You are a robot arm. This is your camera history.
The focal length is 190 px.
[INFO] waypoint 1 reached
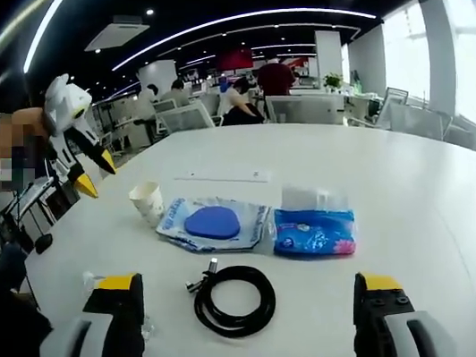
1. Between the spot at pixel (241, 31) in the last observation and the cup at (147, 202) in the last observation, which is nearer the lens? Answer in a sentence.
Comparing how far the cup at (147, 202) in the last observation and the spot at pixel (241, 31) in the last observation are from the camera, the nearer is the cup at (147, 202) in the last observation.
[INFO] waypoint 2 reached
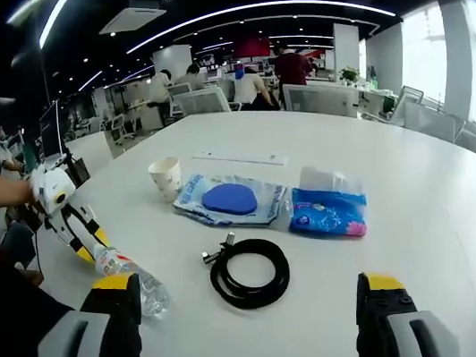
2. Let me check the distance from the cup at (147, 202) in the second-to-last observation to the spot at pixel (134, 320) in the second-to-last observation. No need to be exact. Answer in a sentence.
Measured point to point, the cup at (147, 202) in the second-to-last observation and the spot at pixel (134, 320) in the second-to-last observation are 0.3 m apart.
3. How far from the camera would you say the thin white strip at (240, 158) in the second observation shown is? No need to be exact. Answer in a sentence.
From the lens, the thin white strip at (240, 158) in the second observation shown is about 0.6 m away.
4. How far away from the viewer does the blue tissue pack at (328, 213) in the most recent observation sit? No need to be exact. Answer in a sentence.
The distance between the lens and the blue tissue pack at (328, 213) in the most recent observation is 0.3 m.
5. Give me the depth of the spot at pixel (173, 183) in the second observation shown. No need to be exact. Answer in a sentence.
From where the picture was taken, the spot at pixel (173, 183) in the second observation shown is about 0.4 m away.
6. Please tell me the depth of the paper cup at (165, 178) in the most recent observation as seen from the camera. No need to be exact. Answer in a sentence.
The z-distance from the camera to the paper cup at (165, 178) in the most recent observation is 0.4 m.
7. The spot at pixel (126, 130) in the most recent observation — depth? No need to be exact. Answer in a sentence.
The depth of the spot at pixel (126, 130) in the most recent observation is 4.2 m.
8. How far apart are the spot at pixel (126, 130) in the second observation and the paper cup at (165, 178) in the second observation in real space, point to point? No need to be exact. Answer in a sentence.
The 3D distance between the spot at pixel (126, 130) in the second observation and the paper cup at (165, 178) in the second observation comes to 4.9 m.
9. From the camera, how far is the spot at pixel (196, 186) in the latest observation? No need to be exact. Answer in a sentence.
The picture puts the spot at pixel (196, 186) in the latest observation at a depth of 0.4 m.
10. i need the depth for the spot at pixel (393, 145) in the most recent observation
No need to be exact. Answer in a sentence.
The spot at pixel (393, 145) in the most recent observation appears at a camera distance of 0.6 m.
